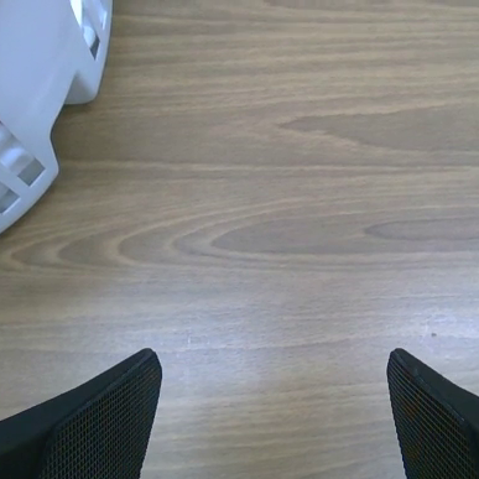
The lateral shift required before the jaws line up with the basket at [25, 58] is 4 inches to the left.
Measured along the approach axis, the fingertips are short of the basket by 5 inches.
